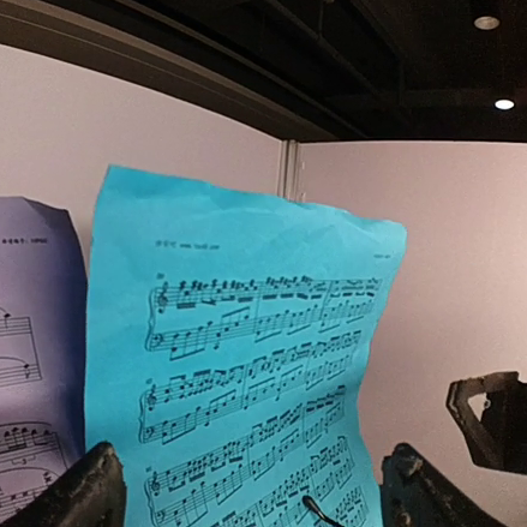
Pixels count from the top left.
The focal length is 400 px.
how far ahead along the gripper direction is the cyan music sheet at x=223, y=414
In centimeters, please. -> 6.6
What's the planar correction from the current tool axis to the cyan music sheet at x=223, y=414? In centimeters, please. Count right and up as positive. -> (-1.3, -5.0)
